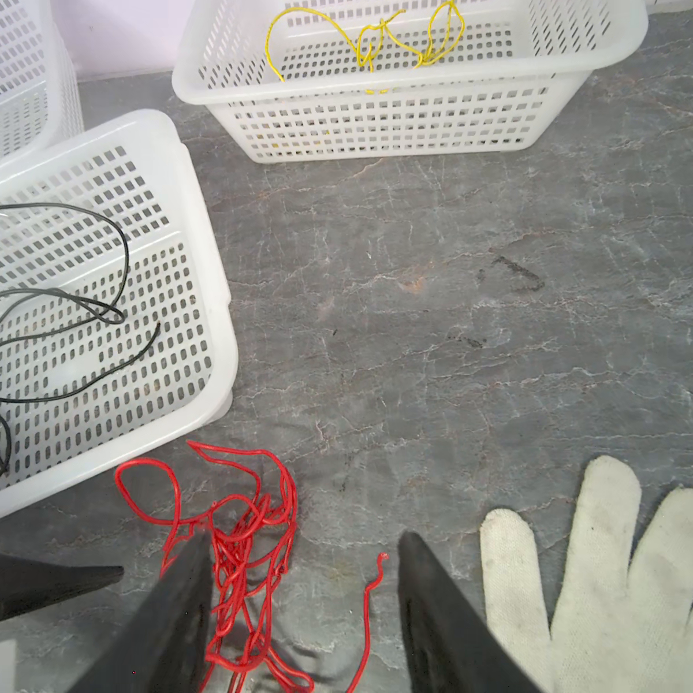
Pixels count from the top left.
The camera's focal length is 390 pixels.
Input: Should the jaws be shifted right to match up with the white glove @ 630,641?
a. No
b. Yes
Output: b.
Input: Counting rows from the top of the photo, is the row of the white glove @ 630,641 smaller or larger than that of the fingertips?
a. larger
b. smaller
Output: a.
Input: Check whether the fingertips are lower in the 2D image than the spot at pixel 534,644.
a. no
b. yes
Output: a.
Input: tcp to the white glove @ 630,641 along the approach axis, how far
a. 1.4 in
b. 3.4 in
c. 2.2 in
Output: c.
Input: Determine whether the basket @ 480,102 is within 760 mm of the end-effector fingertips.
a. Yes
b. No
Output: a.
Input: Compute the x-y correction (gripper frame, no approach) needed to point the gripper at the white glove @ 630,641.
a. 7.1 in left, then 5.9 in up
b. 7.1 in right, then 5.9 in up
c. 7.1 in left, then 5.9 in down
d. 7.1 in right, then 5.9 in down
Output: d.
